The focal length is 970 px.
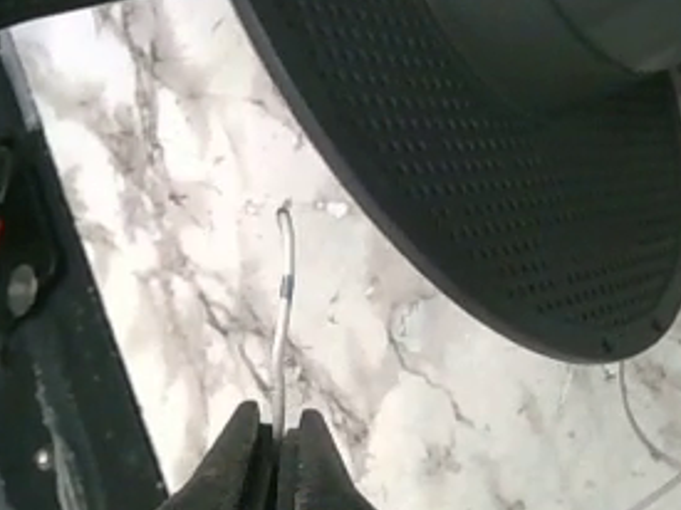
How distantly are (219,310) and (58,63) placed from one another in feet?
0.769

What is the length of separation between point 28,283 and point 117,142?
0.102 metres

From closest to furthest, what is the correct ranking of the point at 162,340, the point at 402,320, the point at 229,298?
the point at 402,320 → the point at 229,298 → the point at 162,340

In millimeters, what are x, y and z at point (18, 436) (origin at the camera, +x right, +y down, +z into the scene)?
(-185, 104, 548)

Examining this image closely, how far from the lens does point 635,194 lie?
10.23 inches

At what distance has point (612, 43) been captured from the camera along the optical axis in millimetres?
206

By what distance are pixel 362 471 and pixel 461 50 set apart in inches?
8.19

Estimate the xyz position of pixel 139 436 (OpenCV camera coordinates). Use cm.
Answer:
(-10.0, 9.0, 47.6)

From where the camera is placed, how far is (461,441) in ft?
1.132

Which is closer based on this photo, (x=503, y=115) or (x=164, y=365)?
(x=503, y=115)

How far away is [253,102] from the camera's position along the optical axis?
1.504 ft

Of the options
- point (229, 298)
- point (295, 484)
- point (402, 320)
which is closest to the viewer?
point (295, 484)

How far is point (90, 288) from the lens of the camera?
52.9cm

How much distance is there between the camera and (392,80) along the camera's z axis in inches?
7.43

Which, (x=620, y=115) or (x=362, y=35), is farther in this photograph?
(x=620, y=115)

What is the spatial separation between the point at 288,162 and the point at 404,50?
0.241 m

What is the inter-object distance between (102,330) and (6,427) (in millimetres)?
102

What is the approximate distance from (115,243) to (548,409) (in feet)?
0.915

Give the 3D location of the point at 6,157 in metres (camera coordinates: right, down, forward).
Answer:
(-0.205, -0.059, 0.595)

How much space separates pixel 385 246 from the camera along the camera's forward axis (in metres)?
0.386

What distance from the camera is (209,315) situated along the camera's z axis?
1.490 feet

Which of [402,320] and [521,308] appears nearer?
[521,308]

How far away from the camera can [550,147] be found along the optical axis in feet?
0.756
